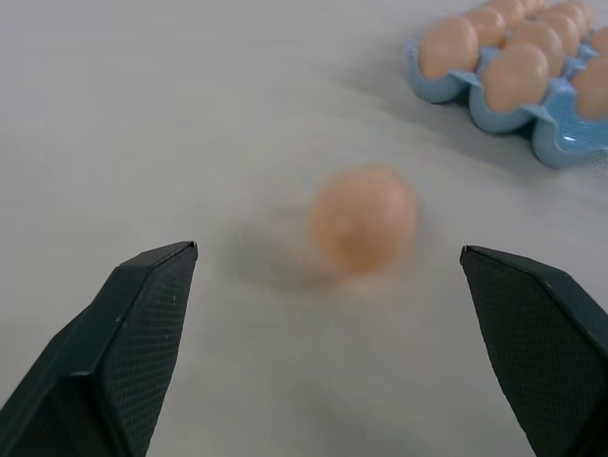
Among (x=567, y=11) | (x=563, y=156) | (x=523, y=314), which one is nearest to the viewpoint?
(x=523, y=314)

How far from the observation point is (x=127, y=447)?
0.06 metres

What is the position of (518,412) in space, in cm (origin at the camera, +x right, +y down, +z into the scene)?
(4.1, 3.6, 7.5)

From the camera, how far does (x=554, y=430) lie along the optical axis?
66 millimetres

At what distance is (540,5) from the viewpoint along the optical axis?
335mm

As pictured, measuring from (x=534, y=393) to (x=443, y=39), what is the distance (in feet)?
0.80

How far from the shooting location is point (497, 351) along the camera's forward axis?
83 millimetres

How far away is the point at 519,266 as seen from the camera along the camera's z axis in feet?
0.26

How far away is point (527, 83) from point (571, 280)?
204 mm

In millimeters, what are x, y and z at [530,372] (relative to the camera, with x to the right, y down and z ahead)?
(42, 27, 72)

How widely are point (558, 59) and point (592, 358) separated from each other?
0.27 meters

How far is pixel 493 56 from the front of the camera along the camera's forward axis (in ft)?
0.82

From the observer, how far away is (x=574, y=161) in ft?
0.75

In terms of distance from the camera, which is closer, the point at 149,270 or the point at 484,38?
the point at 149,270

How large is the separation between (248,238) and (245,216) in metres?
0.01

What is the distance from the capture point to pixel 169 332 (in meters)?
0.08

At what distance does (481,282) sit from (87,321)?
83mm

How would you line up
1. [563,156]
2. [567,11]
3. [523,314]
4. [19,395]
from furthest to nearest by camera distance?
[567,11], [563,156], [523,314], [19,395]

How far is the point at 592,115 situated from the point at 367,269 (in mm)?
194

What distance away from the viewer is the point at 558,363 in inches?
2.59

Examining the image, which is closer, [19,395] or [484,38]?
[19,395]

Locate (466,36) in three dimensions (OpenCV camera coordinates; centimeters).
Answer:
(10.4, -12.3, 25.2)

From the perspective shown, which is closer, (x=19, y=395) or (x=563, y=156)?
(x=19, y=395)
